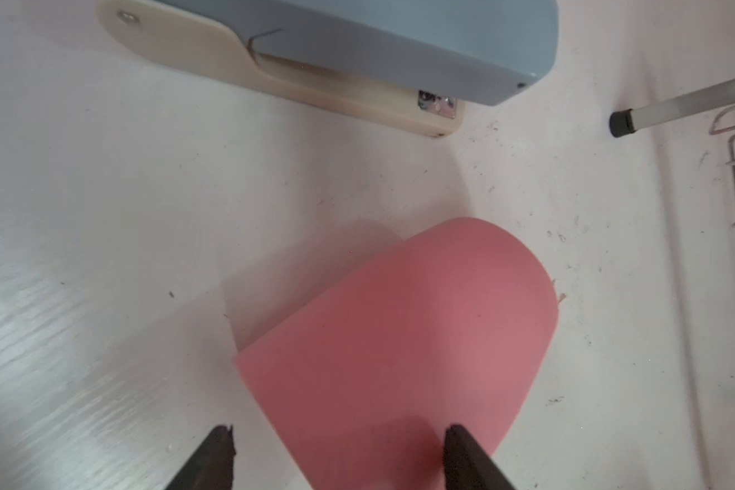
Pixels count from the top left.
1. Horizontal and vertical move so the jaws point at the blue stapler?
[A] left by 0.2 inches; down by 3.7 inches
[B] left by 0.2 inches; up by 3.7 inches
B
